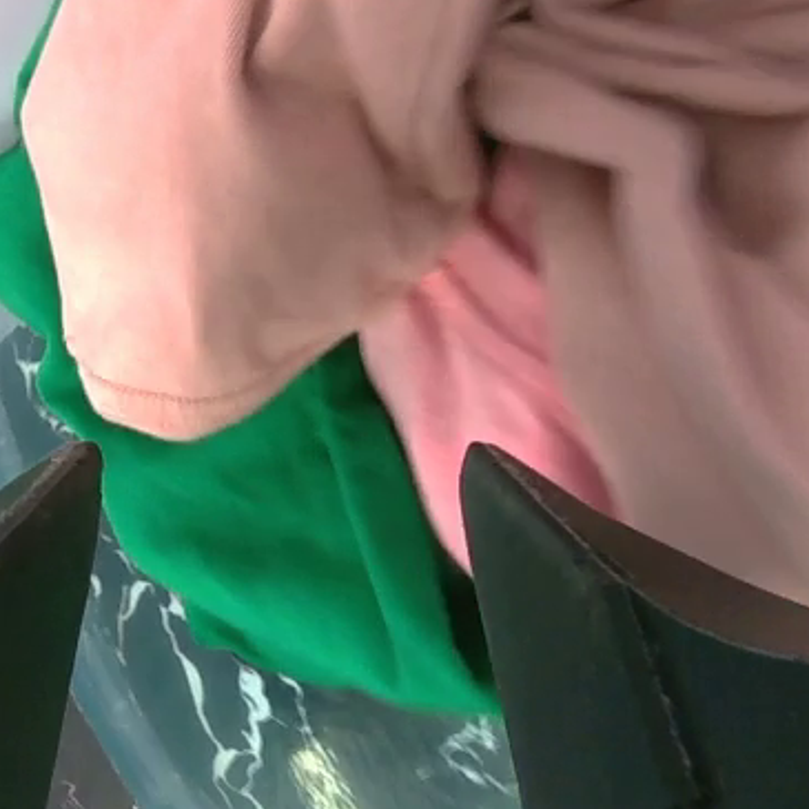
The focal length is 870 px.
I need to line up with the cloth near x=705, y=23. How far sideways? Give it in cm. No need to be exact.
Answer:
8 cm to the right.
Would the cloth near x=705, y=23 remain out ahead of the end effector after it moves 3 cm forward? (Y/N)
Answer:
Y.
